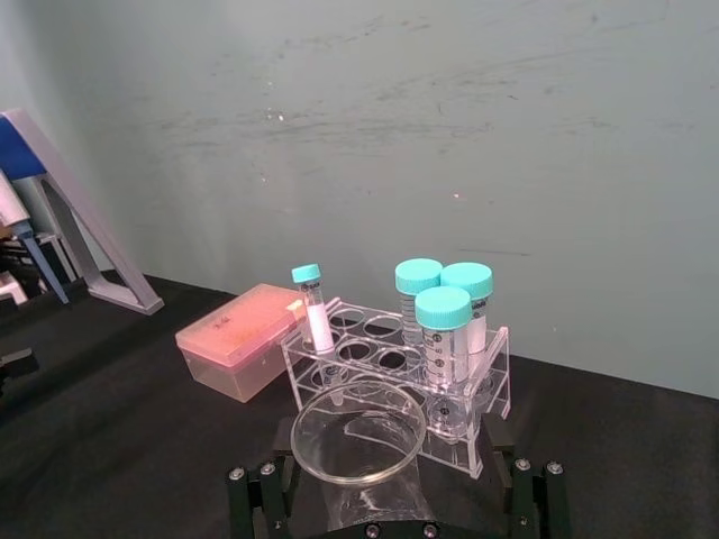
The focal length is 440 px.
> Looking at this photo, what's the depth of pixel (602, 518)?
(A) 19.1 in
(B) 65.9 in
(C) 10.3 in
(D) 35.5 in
C
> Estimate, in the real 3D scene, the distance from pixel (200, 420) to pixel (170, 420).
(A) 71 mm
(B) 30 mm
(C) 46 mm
B
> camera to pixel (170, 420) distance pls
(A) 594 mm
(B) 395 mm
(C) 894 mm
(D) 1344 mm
B
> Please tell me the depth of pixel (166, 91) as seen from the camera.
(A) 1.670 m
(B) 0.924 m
B
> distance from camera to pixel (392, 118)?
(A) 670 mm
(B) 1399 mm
A
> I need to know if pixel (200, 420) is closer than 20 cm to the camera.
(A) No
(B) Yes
A
